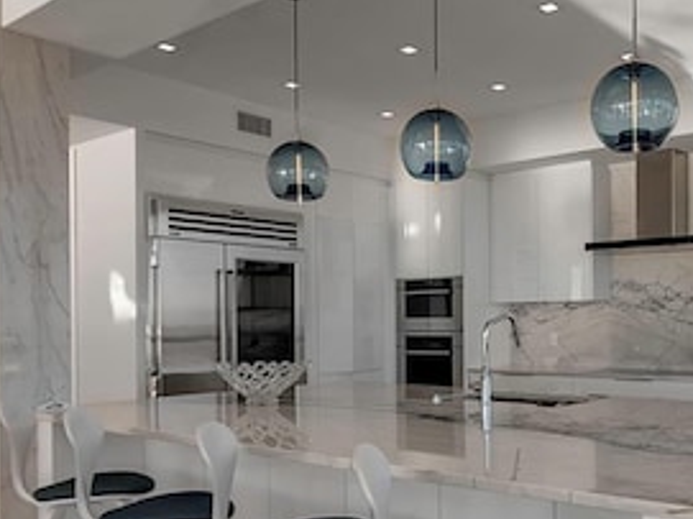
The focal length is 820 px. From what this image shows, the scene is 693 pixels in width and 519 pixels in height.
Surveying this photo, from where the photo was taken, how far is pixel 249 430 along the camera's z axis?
265 cm

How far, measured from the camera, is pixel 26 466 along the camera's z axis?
3.75m

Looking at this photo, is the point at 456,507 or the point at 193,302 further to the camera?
the point at 193,302

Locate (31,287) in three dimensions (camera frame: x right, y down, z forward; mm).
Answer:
(-1307, 138, 3833)

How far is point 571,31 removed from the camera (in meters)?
4.39

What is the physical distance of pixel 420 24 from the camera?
442 cm

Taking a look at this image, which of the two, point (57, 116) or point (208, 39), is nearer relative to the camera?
point (57, 116)

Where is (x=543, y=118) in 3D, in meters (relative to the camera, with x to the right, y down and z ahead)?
(1.43, -1.01, 5.91)

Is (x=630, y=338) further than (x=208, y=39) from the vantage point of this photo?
Yes

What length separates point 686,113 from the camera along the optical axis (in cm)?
509

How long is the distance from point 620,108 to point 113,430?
6.86 feet

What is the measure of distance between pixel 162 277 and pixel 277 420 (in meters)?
2.66

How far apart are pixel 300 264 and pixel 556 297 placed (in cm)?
189

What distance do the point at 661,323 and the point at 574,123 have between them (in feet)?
5.20

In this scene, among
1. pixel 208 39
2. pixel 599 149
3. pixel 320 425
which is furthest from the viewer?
pixel 599 149

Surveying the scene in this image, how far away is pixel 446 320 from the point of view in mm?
6496

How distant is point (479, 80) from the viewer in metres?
5.34

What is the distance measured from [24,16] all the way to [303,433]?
2.16 metres

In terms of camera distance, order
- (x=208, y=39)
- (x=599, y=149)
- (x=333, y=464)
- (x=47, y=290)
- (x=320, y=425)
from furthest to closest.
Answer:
(x=599, y=149) → (x=208, y=39) → (x=47, y=290) → (x=320, y=425) → (x=333, y=464)

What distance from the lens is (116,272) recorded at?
5.38 m

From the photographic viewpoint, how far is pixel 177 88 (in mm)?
5553

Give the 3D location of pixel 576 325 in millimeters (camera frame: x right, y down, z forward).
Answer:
(1820, 521, 6284)

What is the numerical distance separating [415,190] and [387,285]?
796 millimetres
